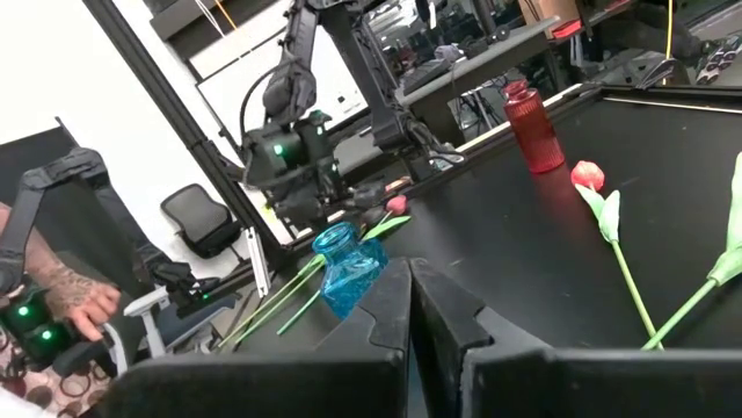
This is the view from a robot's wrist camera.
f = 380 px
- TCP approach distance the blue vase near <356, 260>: 24.4 centimeters.
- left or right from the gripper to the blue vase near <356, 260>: Left.
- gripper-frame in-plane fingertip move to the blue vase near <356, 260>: Left by 3.3 centimeters and down by 12.6 centimeters.
